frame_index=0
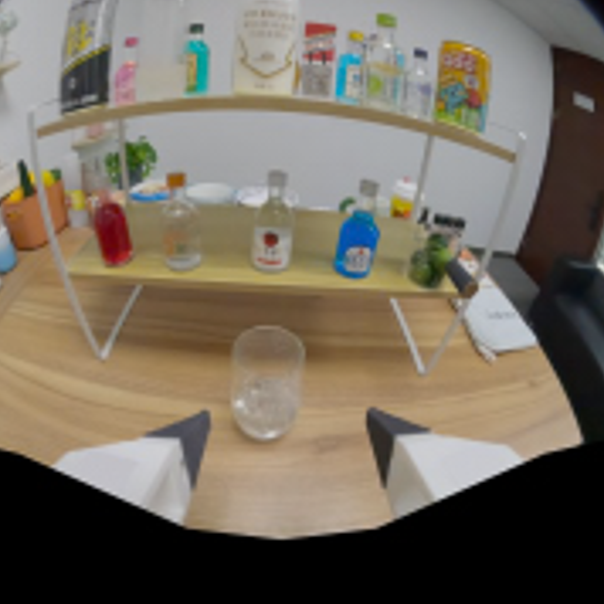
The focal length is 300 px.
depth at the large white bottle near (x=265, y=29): 14.7 cm
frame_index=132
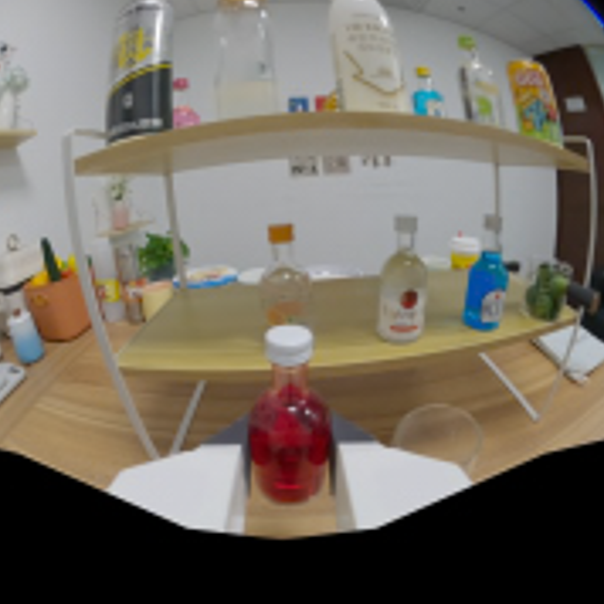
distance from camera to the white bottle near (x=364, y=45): 14.0 cm
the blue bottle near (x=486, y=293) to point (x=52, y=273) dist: 76.0 cm
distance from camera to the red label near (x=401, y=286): 21.0 cm
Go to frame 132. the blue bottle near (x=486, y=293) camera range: 21.6 cm
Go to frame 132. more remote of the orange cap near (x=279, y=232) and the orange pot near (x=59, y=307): the orange pot
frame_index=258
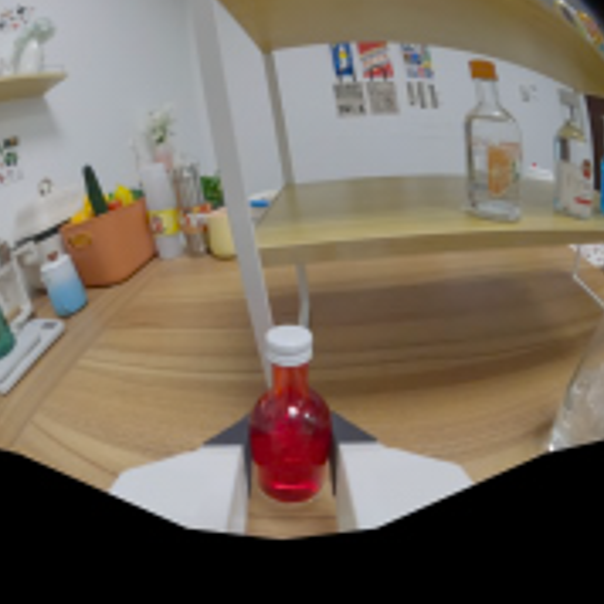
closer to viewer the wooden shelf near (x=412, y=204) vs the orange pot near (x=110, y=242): the wooden shelf
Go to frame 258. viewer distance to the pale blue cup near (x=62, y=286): 40.7 cm
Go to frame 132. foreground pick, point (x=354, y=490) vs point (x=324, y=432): point (x=354, y=490)
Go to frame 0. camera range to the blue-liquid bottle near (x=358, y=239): 27.8 cm
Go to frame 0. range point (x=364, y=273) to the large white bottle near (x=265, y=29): 24.9 cm
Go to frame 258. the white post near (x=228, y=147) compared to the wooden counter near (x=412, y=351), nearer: the white post
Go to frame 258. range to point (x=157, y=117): 101.6 cm
